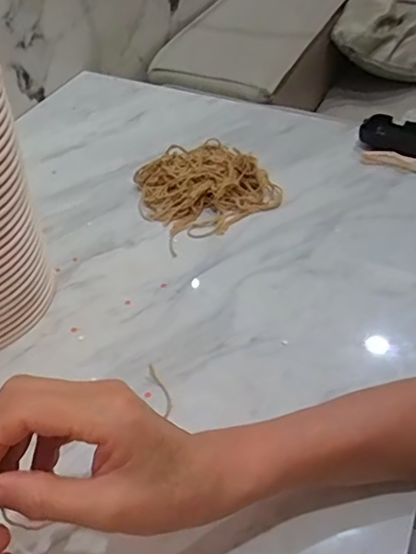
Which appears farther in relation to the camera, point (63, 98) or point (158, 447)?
point (63, 98)

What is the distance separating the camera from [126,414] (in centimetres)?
25.9

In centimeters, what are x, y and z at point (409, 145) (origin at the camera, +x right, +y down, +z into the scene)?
(23.8, -15.6, 67.9)

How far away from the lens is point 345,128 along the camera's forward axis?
0.737 m

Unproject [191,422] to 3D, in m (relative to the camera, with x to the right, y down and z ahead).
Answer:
(-0.013, 0.115, 0.431)

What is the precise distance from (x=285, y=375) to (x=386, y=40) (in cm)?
104.2

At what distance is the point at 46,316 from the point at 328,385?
0.259m

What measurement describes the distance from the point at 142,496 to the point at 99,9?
2.705 ft

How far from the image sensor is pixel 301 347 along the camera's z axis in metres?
0.487

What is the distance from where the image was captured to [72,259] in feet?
1.841

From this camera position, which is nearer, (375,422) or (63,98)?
(375,422)

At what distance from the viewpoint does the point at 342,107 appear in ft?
4.291

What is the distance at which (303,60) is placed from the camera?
122.6 cm

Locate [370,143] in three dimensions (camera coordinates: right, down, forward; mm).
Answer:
(197, -162, 695)

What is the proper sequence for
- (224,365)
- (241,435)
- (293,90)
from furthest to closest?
(293,90)
(224,365)
(241,435)

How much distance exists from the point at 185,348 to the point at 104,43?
657mm

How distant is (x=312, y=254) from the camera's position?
22.36 inches

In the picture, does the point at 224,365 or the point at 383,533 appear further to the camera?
the point at 224,365

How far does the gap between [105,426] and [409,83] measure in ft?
4.015

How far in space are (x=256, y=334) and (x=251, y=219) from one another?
0.531ft

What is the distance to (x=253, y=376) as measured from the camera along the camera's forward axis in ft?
1.521

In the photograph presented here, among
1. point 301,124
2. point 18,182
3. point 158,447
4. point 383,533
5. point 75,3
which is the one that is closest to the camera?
point 158,447

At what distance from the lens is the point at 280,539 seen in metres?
0.368
